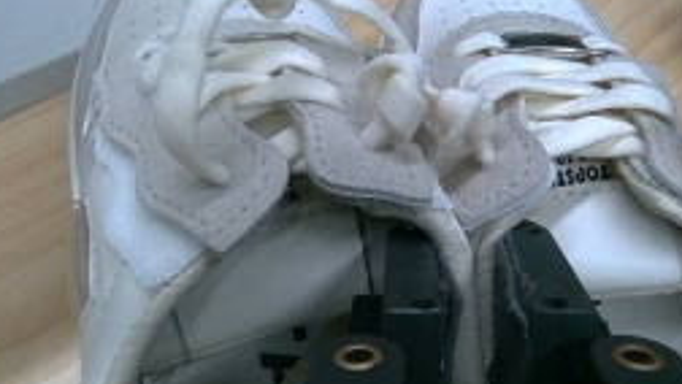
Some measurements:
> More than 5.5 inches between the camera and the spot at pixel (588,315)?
No
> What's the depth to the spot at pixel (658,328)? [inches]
Around 4.0 inches
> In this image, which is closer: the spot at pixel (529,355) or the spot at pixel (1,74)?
The spot at pixel (529,355)
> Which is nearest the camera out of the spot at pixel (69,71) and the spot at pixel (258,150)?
The spot at pixel (258,150)
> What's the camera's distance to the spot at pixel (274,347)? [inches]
Around 3.8 inches
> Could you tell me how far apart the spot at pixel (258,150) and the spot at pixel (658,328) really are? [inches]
Around 3.1 inches
